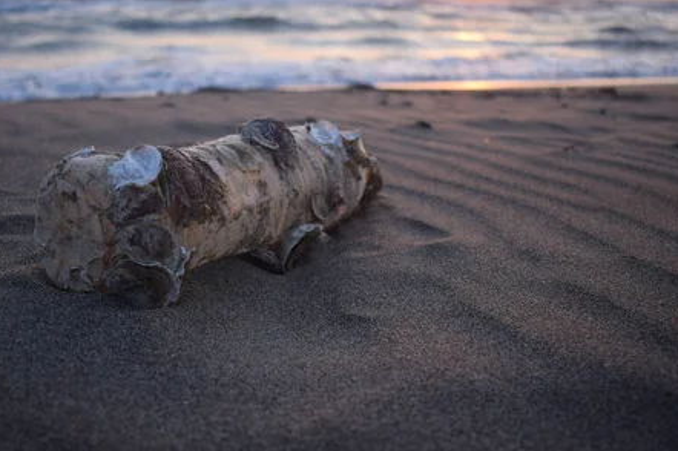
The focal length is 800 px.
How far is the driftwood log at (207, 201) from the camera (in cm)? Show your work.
Edge pixels: (34, 240), (381, 179)
Real size ≈ 28.6 cm
Size in pixels = √((381 − 34)² + (240 − 179)²) = 352 px
Depth = focal length × real size ÷ size in pixels = 800 × 28.6 ÷ 352 = 65.0 cm
